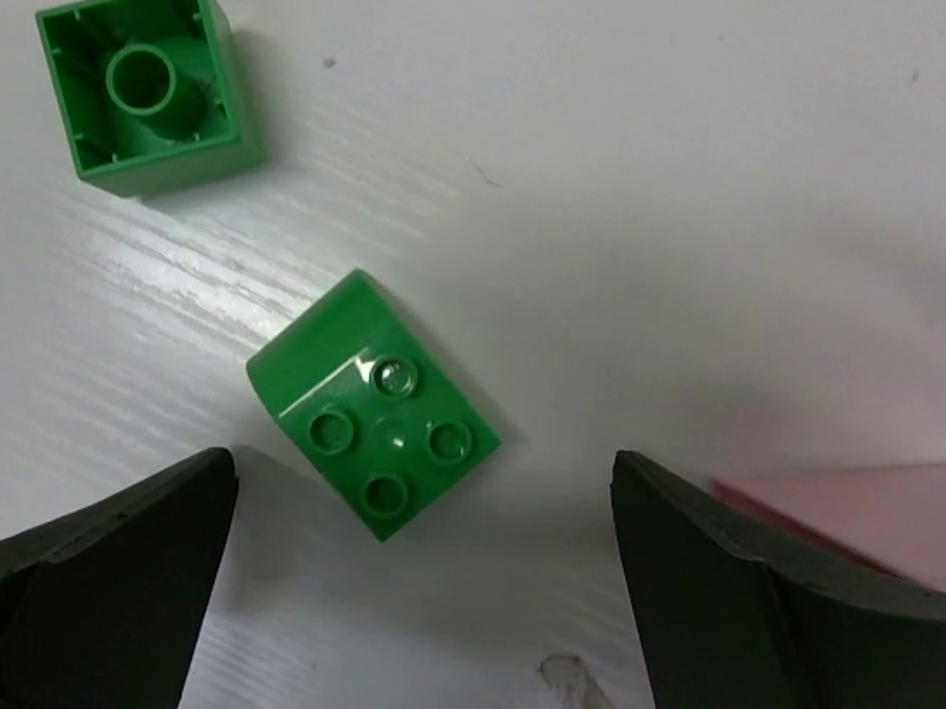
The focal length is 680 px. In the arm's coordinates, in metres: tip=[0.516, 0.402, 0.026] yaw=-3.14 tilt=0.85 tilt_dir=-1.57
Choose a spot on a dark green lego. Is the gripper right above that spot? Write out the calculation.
Dark green lego: pixel (345, 378)
Going straight down, the gripper lands at: (420, 465)
Error right in the image: about -0.014 m
Error up in the image: about 0.019 m
Image right, in the arm's axes = (cos(yaw), sin(yaw)) = (cos(-3.14), sin(-3.14)) = (-1.000, -0.002)
Image up, in the arm's axes = (-sin(yaw), cos(yaw)) = (0.002, -1.000)
Move = error right * image right + error up * image up = -0.014 * (-1.000, -0.002) + 0.019 * (0.002, -1.000) = (0.014, -0.019) m
New position = tip + move = (0.516, 0.402) + (0.014, -0.019) = (0.530, 0.383) m
Length of the move = sqrt(0.014^2 + (-0.019)^2) = 0.024 m
Lined up (within 0.02 m)? 0.024 >= 0.02, so no
